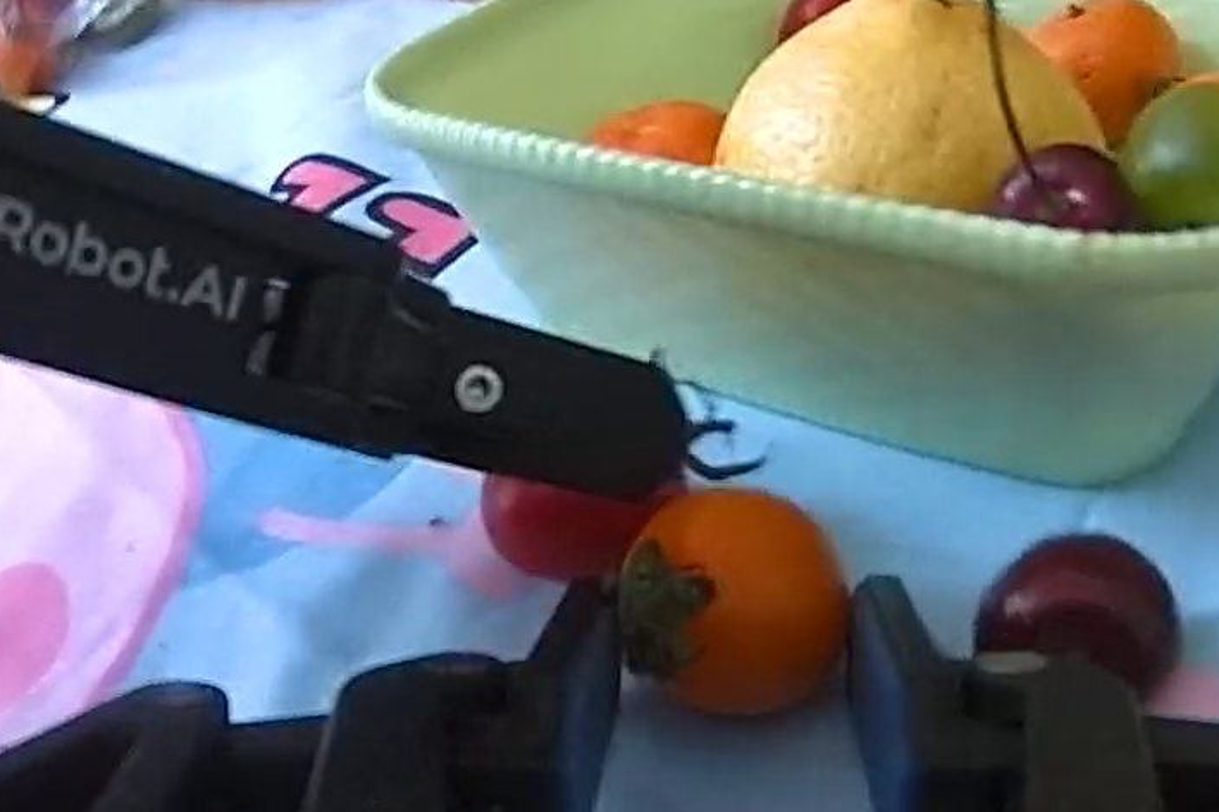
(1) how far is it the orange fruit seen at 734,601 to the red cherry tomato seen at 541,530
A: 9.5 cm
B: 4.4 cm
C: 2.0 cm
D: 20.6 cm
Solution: B
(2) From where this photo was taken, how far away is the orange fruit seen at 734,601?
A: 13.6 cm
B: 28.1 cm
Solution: A
